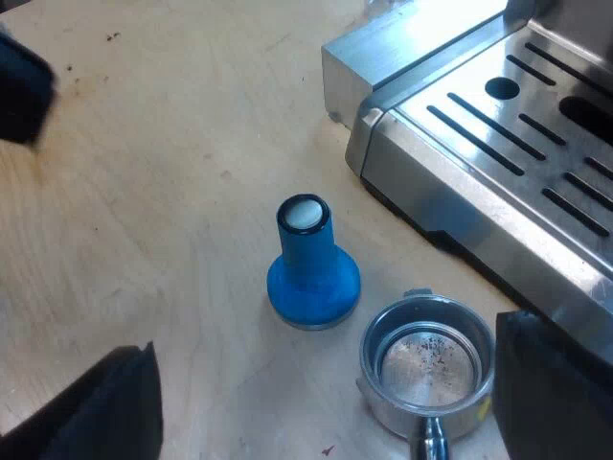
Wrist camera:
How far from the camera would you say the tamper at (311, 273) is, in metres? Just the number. 0.287
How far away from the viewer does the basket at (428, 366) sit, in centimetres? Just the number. 27.7
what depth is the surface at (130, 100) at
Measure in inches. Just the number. 16.9
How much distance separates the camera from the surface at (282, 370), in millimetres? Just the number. 299
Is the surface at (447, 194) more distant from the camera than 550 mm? No
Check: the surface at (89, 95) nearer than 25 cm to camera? No
